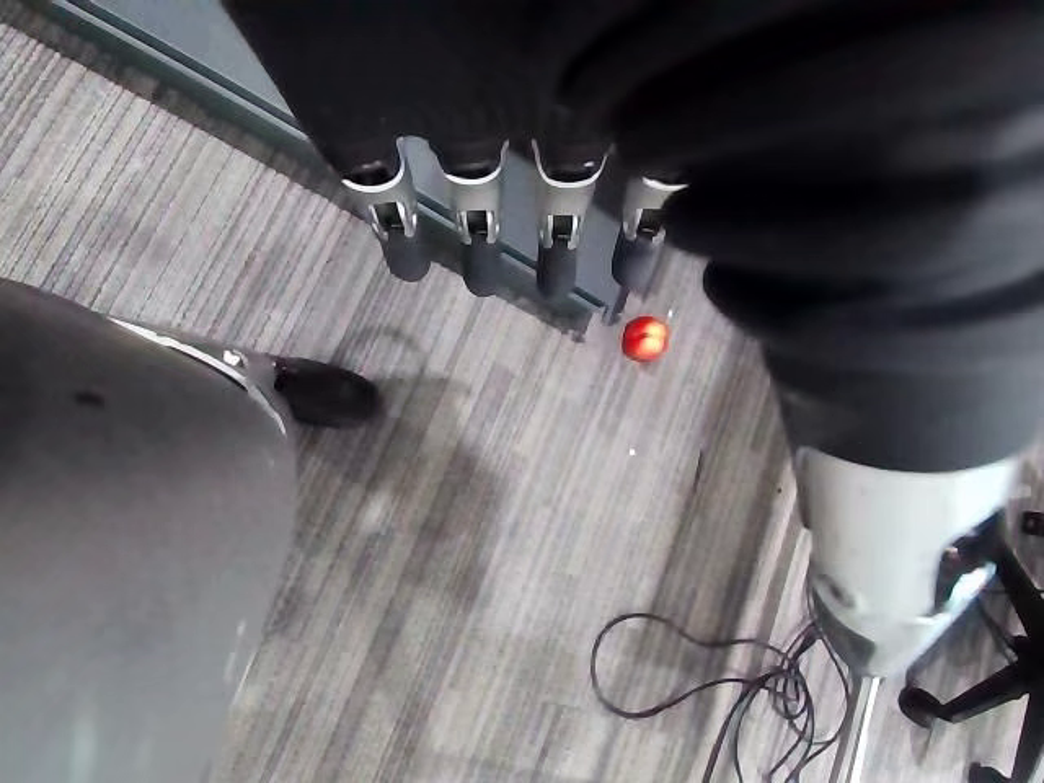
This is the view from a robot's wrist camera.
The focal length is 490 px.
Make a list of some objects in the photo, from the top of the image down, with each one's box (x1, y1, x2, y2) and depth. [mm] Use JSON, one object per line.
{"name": "red ball", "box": [622, 316, 669, 362], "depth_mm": 649}
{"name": "black office chair base", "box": [274, 357, 380, 429], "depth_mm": 518}
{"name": "black cable", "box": [975, 599, 1013, 661], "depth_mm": 933}
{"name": "black cable", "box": [589, 612, 852, 783], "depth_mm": 766}

